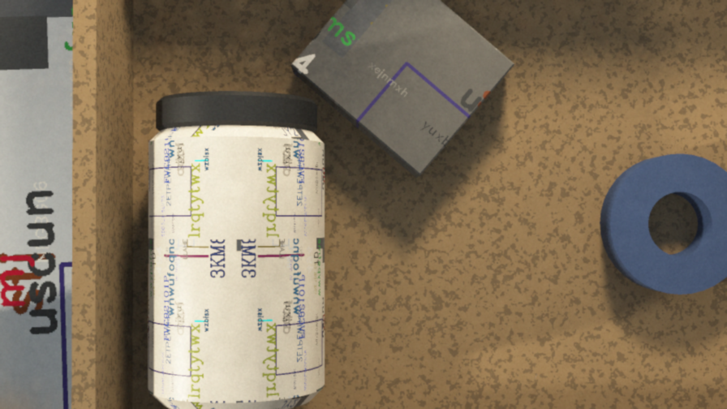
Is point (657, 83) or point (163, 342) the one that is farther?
point (657, 83)

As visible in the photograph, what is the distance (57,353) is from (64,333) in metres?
0.01

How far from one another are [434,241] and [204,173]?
136mm

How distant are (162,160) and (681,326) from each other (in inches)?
10.80

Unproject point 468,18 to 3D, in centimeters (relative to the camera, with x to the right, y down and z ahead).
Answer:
(5.4, -9.6, 48.2)

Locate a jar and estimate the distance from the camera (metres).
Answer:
(236, 251), 0.397 metres

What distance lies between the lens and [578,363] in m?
0.48

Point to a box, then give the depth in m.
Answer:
(402,74), 0.454 m

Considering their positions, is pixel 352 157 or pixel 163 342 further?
pixel 352 157

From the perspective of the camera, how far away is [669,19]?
485 millimetres

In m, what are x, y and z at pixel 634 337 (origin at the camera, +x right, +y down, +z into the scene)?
(0.140, 0.068, 0.482)

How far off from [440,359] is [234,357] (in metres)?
0.13

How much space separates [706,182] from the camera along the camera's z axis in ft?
1.52

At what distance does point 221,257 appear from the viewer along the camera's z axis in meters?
0.40

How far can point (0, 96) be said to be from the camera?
1.573 ft

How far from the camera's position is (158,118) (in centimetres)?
42.1

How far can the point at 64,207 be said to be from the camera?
47.9 cm

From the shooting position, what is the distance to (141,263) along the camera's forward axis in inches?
18.77

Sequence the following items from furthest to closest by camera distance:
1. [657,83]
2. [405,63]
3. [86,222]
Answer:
[657,83] → [405,63] → [86,222]
